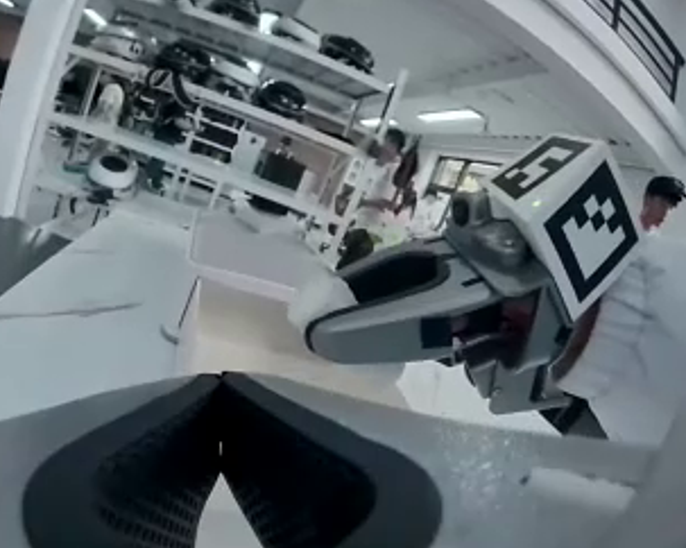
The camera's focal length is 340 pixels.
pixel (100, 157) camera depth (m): 1.63
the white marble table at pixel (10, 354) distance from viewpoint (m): 0.18
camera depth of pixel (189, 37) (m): 1.88
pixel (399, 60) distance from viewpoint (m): 3.59
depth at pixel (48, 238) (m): 1.66
